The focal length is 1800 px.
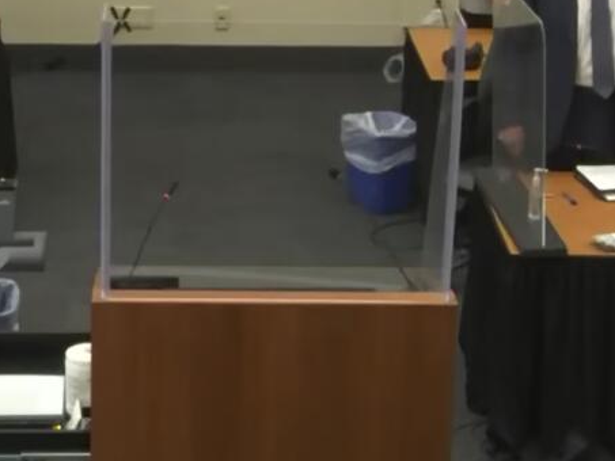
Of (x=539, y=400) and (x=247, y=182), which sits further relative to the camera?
(x=247, y=182)

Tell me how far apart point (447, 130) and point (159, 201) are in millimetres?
605

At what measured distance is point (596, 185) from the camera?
5.09m

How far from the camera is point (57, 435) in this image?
3.84m

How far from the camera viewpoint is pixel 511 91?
484cm

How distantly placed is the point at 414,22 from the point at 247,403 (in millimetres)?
5881

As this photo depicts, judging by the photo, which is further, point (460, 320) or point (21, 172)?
point (21, 172)

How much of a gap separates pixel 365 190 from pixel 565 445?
204 centimetres

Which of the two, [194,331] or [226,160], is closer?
[194,331]

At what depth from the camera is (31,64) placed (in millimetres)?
8898

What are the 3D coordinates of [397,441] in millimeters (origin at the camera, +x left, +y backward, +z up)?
(-165, -3325, -388)

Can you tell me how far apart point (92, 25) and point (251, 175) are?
2.03m

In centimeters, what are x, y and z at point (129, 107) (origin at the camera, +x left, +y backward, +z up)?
(37, -378, 26)

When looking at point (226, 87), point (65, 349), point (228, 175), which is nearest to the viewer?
point (65, 349)

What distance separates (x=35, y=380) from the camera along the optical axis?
13.8 feet

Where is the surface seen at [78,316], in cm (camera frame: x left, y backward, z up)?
(73, -571, -27)

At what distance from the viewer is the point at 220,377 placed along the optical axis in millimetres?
3276

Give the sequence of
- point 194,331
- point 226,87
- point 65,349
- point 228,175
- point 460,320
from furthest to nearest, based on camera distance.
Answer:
point 226,87, point 228,175, point 460,320, point 65,349, point 194,331

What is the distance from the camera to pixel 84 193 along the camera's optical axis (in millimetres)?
7056

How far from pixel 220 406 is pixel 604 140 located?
7.73 ft

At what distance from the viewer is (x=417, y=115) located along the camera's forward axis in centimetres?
673

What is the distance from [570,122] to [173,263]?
219 cm

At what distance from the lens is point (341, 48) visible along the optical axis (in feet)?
29.4
